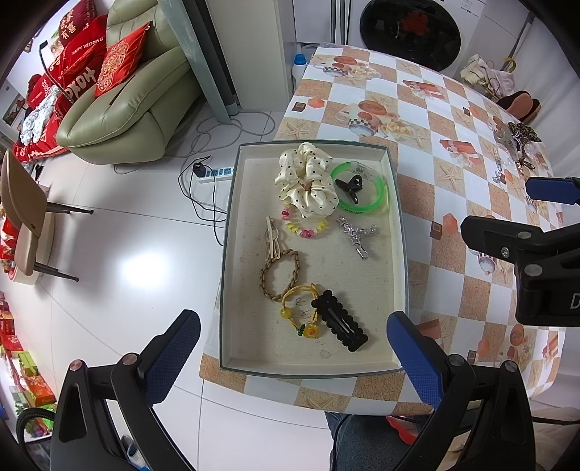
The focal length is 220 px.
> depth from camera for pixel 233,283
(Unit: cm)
28 cm
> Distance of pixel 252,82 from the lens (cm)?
86 cm
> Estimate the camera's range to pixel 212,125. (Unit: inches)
42 in
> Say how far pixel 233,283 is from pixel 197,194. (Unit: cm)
84 cm
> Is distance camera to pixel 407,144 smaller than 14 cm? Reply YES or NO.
NO
